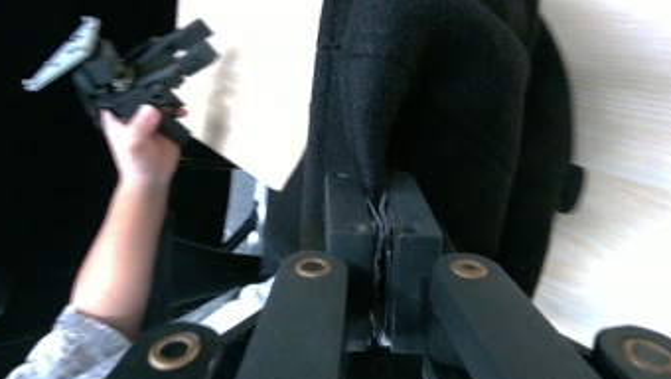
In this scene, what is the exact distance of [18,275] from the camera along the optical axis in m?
1.25

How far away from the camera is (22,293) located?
1.28 meters

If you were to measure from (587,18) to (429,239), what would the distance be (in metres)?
0.19

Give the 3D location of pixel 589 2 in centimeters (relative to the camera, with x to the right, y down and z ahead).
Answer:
(12.6, -9.2, 20.9)

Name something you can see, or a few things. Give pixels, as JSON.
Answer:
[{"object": "black fabric", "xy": [435, 62]}]

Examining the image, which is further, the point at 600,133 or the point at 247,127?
the point at 247,127

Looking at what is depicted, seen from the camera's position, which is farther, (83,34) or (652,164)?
(83,34)

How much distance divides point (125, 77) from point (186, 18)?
0.21 metres

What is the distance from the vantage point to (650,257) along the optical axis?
0.20m

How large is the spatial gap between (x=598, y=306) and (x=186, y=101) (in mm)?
571

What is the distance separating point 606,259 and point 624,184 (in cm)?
3.8

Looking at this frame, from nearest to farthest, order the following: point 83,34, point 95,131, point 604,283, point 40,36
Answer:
point 604,283 < point 83,34 < point 40,36 < point 95,131

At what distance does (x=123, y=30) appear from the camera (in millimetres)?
1144

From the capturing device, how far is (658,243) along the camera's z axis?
0.20 metres

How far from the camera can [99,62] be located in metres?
0.42

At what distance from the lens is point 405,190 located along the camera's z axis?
9.7 cm

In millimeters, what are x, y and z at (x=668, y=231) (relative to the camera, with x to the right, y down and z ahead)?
(149, 19, 195)

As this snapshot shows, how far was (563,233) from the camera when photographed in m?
0.23
